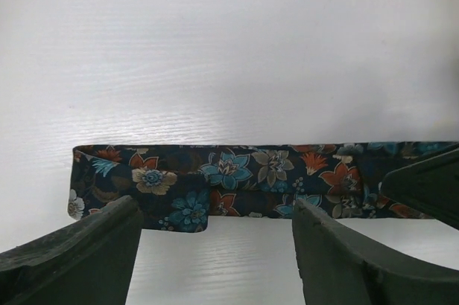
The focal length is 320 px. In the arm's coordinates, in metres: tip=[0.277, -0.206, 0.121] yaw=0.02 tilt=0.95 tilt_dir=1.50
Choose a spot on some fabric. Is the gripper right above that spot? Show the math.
Fabric: pixel (188, 181)
Going straight down, the gripper lands at: (206, 197)
Gap right in the picture ≈ -0.012 m
Gap up in the picture ≈ 0.010 m
Picture right, in the arm's axes = (cos(yaw), sin(yaw)) = (cos(0.02), sin(0.02)) = (1.000, 0.020)
Picture up, in the arm's axes = (-sin(yaw), cos(yaw)) = (-0.020, 1.000)
Move = gap right · picture right + gap up · picture up = -0.012 · (1.000, 0.020) + 0.010 · (-0.020, 1.000) = (-0.012, 0.010) m
Target = tip + move = (0.277, -0.206) + (-0.012, 0.010) = (0.265, -0.196) m
Length of the move = √((-0.012)² + 0.010²) = 0.016 m
Lined up (within 0.02 m)? 0.016 < 0.02, so yes
